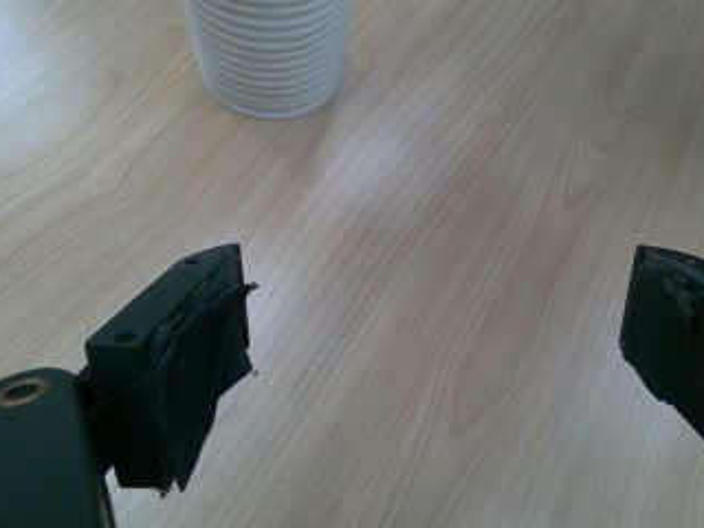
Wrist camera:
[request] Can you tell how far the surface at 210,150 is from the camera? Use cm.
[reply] Approx. 22.8cm
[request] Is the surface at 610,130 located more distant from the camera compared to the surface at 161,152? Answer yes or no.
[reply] Yes
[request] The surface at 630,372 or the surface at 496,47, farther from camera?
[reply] The surface at 496,47
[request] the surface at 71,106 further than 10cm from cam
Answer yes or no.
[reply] Yes
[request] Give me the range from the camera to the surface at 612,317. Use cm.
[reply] Approx. 21.3cm
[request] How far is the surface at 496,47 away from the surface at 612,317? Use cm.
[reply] Approx. 17.1cm
